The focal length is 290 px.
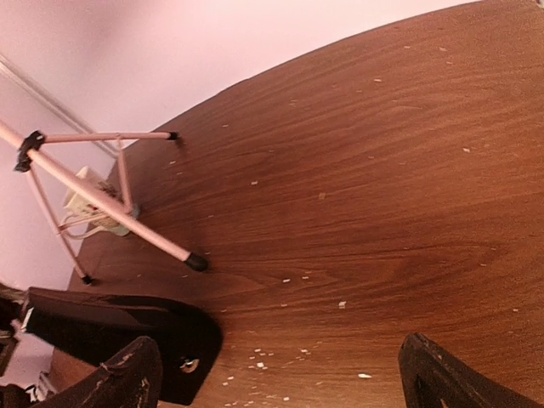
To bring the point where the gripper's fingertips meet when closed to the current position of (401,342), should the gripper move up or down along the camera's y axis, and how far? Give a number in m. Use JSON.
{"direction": "down", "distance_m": 0.059}

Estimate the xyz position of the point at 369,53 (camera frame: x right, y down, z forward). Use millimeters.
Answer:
(149, -237, 402)

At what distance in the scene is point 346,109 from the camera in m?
0.365

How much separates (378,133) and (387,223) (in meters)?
0.117

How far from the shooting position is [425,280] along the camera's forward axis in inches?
8.46

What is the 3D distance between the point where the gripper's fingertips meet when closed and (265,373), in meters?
0.191

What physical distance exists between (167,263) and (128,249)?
0.141m

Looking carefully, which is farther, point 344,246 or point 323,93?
point 323,93

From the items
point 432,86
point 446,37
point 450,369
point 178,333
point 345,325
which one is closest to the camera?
point 450,369

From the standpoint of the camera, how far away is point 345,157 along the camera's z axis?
1.071 ft

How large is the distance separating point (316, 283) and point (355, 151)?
15.6 centimetres

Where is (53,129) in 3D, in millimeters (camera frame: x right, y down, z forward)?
(-678, -221, 682)

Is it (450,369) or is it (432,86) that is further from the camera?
(432,86)

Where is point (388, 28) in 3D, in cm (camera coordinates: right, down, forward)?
(19.5, -29.9, 41.1)

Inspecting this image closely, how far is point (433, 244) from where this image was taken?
0.740ft

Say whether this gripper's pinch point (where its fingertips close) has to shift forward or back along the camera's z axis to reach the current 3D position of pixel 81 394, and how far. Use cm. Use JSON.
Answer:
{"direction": "back", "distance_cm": 4.1}

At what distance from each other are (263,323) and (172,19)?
55.7 cm

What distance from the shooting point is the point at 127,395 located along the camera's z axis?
6.8 centimetres

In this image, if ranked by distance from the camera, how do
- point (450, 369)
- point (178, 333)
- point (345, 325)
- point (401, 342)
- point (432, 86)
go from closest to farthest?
point (450, 369), point (401, 342), point (345, 325), point (178, 333), point (432, 86)

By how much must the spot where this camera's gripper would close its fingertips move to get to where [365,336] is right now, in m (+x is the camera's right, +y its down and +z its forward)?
(0.075, 0.059, 0.127)

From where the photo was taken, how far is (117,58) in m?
0.550

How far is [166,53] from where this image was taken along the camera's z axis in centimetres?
54.1

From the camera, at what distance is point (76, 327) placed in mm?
184

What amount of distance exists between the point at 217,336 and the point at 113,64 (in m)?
0.643

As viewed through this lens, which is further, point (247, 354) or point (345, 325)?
point (247, 354)

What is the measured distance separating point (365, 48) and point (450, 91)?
18.3 cm

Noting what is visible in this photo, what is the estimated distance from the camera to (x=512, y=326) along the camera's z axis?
15.5 centimetres
